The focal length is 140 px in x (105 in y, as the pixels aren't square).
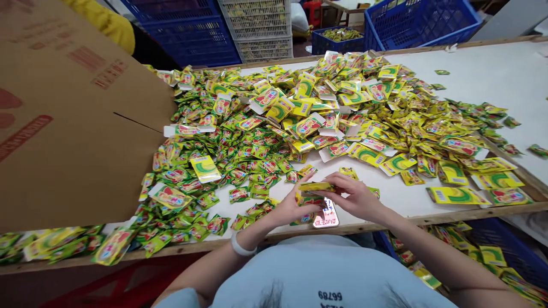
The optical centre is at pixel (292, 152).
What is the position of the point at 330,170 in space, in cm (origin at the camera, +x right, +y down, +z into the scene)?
(12.7, 7.8, 45.2)

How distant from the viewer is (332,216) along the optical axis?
36.4 cm

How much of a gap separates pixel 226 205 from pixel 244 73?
917mm

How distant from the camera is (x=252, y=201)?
0.412 metres

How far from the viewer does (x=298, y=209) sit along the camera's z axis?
9.61 inches

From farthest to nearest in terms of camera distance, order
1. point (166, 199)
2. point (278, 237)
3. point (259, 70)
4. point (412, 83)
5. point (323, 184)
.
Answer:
point (259, 70)
point (412, 83)
point (166, 199)
point (278, 237)
point (323, 184)

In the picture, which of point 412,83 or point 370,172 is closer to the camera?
point 370,172

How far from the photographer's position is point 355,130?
0.449 metres

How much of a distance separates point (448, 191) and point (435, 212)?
0.087 meters

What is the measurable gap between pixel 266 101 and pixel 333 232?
0.537 meters

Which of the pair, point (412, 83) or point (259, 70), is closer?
point (412, 83)

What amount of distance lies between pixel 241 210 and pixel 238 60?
184.4 cm

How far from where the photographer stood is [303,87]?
1.533ft

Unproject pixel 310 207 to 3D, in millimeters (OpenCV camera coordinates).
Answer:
(32, 131, 246)

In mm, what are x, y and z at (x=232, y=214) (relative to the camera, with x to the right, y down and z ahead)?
(-174, 238, 395)

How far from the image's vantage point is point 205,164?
440 millimetres

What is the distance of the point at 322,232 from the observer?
34.0 cm

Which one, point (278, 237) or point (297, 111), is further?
point (297, 111)

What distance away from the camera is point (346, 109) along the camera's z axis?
1.562 ft

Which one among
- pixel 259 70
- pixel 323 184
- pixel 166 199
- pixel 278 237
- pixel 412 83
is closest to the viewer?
pixel 323 184

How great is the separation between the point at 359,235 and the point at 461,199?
317 mm

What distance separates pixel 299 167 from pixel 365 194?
0.856ft

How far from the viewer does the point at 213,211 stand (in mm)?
407
